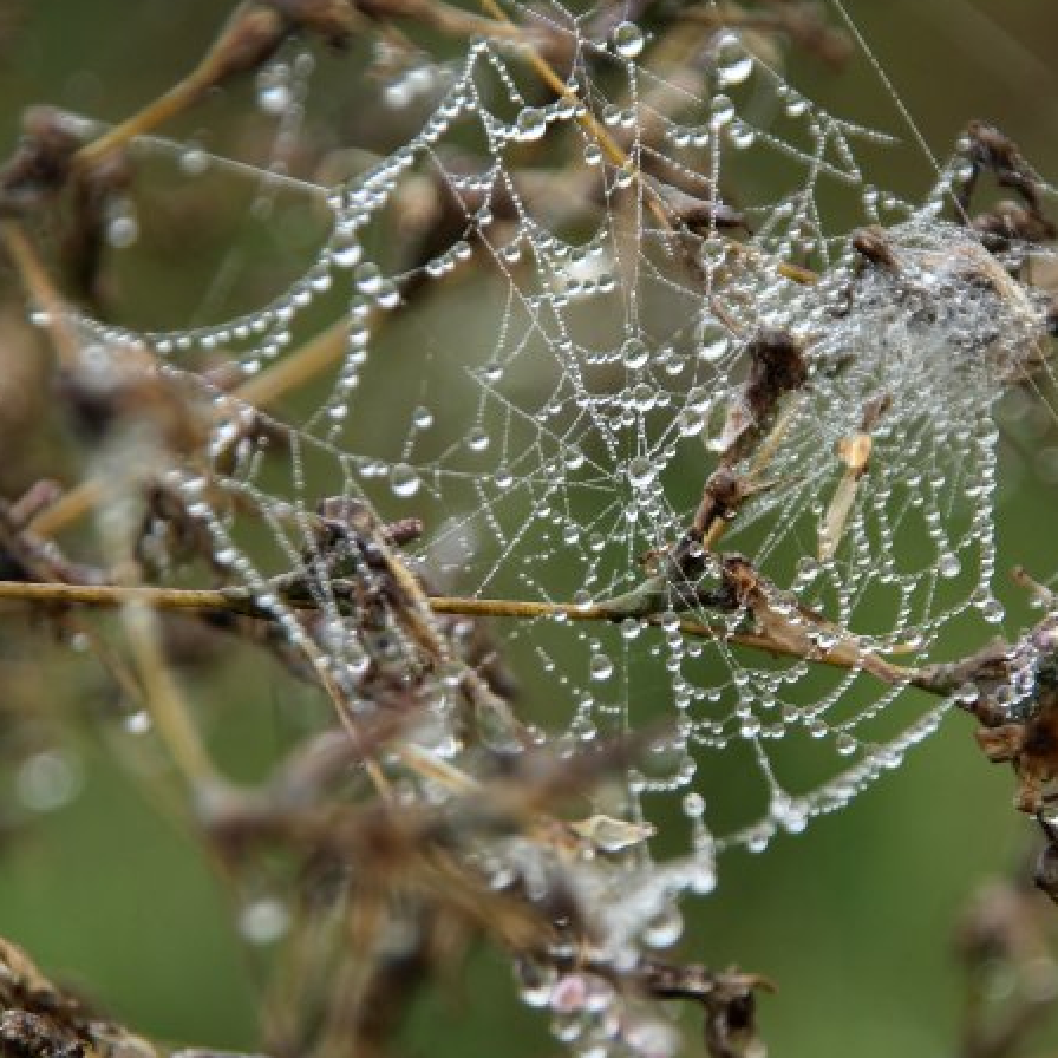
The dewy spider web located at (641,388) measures 0.059 m across.
